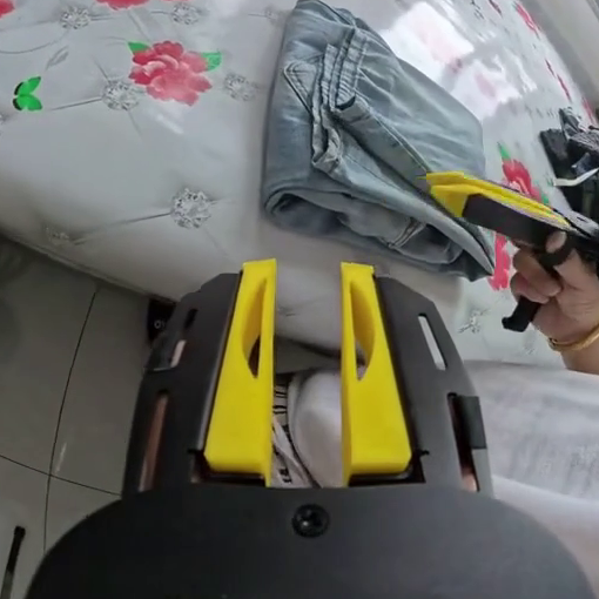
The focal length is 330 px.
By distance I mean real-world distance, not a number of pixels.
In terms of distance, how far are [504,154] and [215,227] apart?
576 mm

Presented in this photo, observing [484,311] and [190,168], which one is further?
[484,311]

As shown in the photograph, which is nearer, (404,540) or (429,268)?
(404,540)

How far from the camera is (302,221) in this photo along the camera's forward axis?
283 millimetres

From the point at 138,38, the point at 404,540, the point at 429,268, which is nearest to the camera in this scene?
the point at 404,540

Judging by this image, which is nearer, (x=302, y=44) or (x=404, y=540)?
(x=404, y=540)

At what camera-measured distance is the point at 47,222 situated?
0.215m

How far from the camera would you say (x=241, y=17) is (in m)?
0.278

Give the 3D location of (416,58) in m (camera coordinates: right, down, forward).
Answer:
(0.189, -0.391, 0.424)

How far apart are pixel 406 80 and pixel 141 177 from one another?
0.994 feet

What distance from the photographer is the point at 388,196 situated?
0.867 ft

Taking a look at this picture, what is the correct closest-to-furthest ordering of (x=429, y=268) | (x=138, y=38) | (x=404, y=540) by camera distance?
1. (x=404, y=540)
2. (x=138, y=38)
3. (x=429, y=268)

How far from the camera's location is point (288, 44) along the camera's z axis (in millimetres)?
280

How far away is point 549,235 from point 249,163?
0.251 m

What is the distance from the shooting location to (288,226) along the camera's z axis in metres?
0.280

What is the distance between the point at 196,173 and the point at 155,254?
74 mm

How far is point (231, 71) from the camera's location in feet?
0.887

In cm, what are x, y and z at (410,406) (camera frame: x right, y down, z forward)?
(2.6, 2.6, 7.3)

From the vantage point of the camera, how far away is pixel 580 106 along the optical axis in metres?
1.067

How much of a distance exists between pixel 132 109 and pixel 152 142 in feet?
0.119

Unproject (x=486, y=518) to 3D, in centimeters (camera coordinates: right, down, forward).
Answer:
(3.3, 4.1, 4.7)

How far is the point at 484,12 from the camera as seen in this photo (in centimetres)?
63.3

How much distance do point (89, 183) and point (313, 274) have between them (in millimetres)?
202
